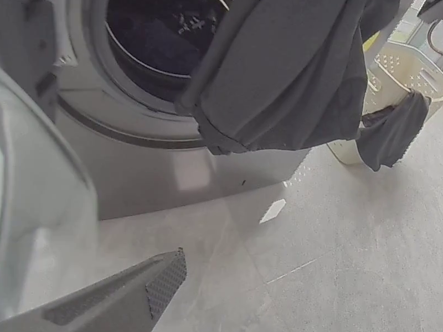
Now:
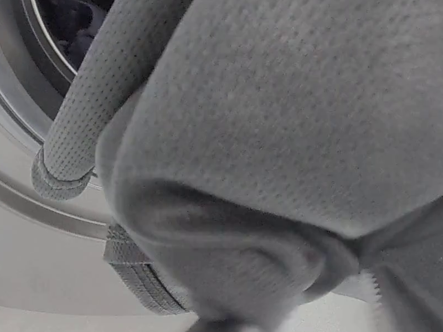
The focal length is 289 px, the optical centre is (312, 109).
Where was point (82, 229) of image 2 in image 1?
[163, 146]
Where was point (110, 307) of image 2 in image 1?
[179, 200]
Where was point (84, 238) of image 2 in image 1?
[165, 151]
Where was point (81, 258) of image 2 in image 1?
[162, 165]
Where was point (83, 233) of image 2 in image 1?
[164, 148]
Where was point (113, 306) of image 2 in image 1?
[181, 199]
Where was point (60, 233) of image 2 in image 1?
[151, 151]
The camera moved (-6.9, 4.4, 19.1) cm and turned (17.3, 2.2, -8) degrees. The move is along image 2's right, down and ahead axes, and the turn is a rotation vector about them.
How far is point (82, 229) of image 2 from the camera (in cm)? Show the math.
Same point in image 1: (163, 146)
Lens distortion: too large to triangulate
Depth ≈ 19.8 cm
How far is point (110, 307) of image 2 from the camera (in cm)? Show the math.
Same point in image 1: (179, 200)
Lens distortion: too large to triangulate
Depth ≈ 29.0 cm
